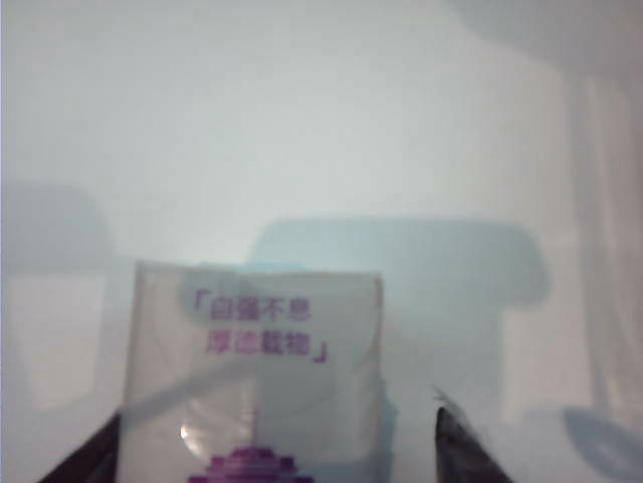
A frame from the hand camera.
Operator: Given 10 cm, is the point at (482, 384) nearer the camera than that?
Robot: No.
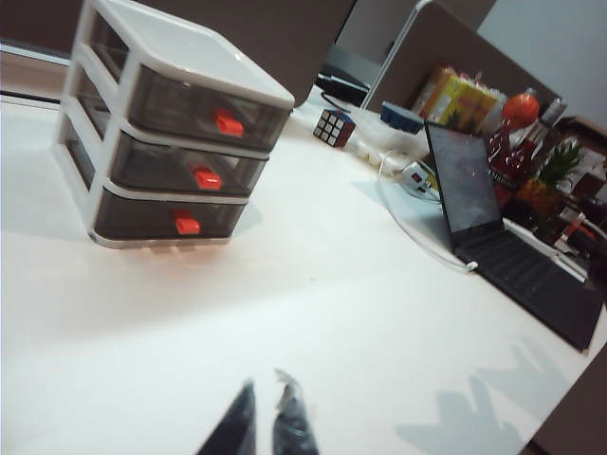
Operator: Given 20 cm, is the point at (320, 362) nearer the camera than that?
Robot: No.
